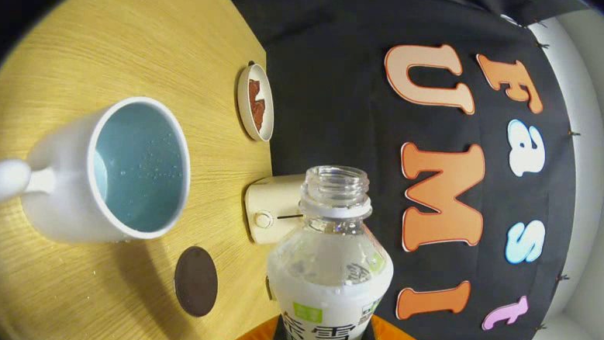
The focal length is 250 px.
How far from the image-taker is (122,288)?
0.504 feet

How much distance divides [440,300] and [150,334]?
882 millimetres

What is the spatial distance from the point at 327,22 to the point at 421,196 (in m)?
0.754

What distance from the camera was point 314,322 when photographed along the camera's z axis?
0.086 m

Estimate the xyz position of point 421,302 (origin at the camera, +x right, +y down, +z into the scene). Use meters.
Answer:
(0.403, 0.501, 0.679)

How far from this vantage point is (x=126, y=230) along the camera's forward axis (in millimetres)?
75

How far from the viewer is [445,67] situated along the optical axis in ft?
2.370

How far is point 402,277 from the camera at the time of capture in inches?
27.18

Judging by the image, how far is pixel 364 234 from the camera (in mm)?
99

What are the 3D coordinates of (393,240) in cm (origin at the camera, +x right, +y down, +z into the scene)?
(27.4, 23.5, 69.8)

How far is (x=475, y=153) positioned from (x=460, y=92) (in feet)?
0.805

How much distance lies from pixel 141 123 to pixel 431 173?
29.58 inches

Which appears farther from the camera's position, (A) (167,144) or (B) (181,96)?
(B) (181,96)

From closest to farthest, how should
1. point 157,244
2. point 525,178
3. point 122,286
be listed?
point 122,286 → point 157,244 → point 525,178

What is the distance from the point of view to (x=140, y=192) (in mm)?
130

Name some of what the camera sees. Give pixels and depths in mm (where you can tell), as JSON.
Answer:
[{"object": "bench", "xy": [79, 311]}, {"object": "white cup", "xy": [114, 170]}, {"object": "uncapped bottle", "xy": [329, 272], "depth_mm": 86}]

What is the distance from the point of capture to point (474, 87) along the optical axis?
0.708 meters

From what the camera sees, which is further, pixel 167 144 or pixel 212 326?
pixel 212 326
